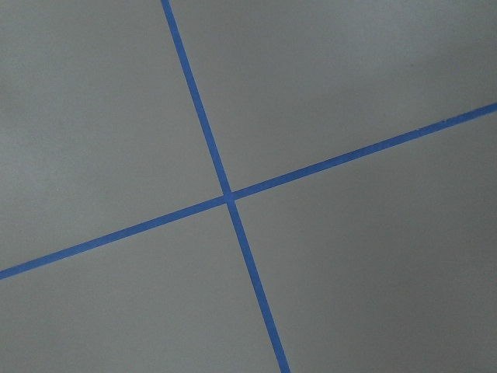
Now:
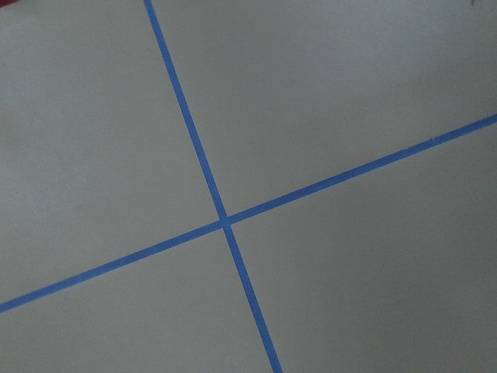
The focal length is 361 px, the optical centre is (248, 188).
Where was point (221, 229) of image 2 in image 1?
[225, 205]
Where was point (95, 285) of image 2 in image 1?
[94, 256]
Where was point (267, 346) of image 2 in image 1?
[267, 323]
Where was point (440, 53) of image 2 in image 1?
[456, 33]
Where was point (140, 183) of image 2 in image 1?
[143, 154]
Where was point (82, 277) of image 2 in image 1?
[81, 248]
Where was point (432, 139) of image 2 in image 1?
[443, 121]
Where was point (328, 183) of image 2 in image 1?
[336, 161]
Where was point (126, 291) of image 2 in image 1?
[125, 263]
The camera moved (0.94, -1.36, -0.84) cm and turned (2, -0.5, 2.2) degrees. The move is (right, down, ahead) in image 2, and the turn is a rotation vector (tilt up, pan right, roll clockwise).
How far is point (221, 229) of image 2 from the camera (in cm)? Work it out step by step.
Match in image 1: (225, 205)
Lens distortion: small
Corrected for the turn = (225, 205) rotated by (-2, 0.5, -2.2) degrees = (229, 218)
Disparity in y = 218 - 229 = -11 px
Pixels from centre = 218 - 188 = 30 px
Depth = (focal length * move down - pixels from centre * move ahead) / disparity = (361 * (-1.36) - 30 * (-0.84)) / (-11) = (-490.96 - (-25.2)) / (-11) = -465.76 / (-11) = 42.3 cm
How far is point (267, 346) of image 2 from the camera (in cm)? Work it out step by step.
Match in image 1: (267, 323)
Lens distortion: small
Corrected for the turn = (267, 323) rotated by (-2, 0.5, -2.2) degrees = (276, 337)
Disparity in x = 276 - 267 = 9 px, too small to triangulate
Depth ≈ 40.7 cm
